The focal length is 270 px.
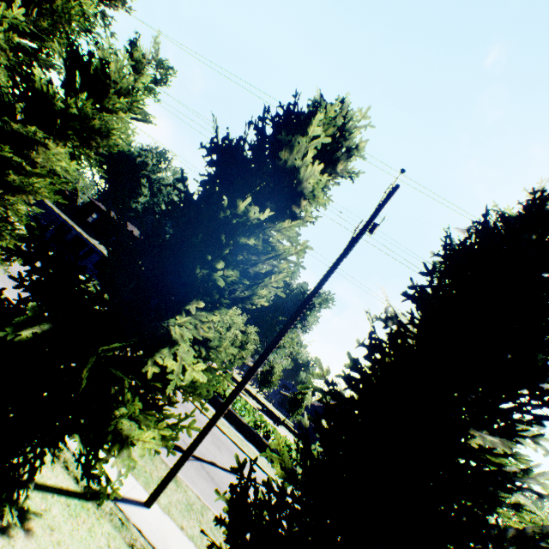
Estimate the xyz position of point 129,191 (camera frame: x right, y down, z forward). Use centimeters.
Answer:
(-2931, -1678, 5566)

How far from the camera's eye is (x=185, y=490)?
321 inches

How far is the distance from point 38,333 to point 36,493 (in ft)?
11.0

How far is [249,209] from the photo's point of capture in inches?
214

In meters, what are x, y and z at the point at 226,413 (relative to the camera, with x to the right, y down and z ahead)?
(-3.52, 10.31, 20.30)

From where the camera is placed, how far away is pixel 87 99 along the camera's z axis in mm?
7547

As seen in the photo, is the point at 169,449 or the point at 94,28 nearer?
the point at 169,449

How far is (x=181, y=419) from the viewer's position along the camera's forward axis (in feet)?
16.1

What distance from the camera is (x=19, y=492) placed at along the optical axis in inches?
143

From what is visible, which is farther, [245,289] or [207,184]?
[207,184]

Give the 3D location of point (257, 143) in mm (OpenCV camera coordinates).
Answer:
(-375, -2934, 6156)

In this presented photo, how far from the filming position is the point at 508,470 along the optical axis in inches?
167

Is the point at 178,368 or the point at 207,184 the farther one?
the point at 207,184

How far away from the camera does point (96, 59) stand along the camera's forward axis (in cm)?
734

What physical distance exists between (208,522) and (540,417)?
834 centimetres

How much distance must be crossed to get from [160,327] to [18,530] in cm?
343

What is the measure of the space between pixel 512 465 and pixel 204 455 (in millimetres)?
11024

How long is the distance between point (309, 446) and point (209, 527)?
5039 mm

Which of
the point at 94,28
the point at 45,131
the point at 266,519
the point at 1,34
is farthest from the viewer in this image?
the point at 94,28

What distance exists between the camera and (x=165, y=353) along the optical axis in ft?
15.3

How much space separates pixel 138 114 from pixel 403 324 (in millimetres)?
9459

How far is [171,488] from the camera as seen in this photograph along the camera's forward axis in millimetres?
7727

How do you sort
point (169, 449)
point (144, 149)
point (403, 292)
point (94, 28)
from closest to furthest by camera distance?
1. point (169, 449)
2. point (403, 292)
3. point (94, 28)
4. point (144, 149)
